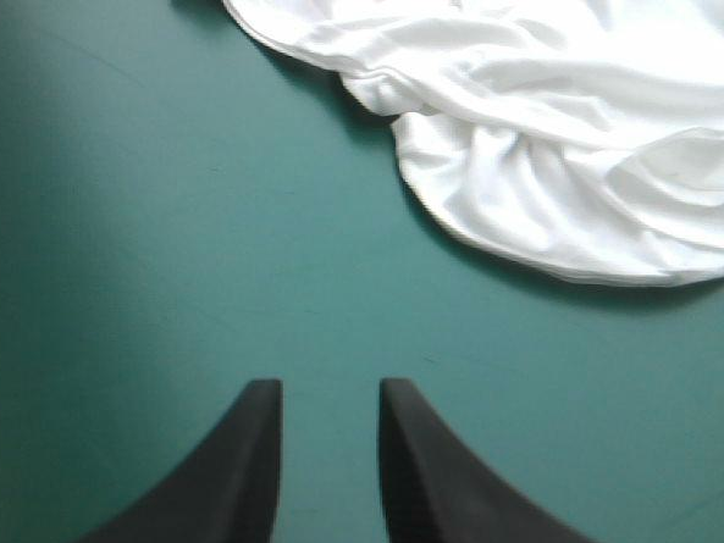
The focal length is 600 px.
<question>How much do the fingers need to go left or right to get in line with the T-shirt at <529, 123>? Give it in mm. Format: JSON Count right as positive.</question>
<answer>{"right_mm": 105}</answer>
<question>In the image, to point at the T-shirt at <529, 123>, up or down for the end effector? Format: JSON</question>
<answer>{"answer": "up"}</answer>
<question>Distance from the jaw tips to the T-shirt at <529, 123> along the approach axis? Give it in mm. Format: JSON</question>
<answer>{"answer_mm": 220}</answer>
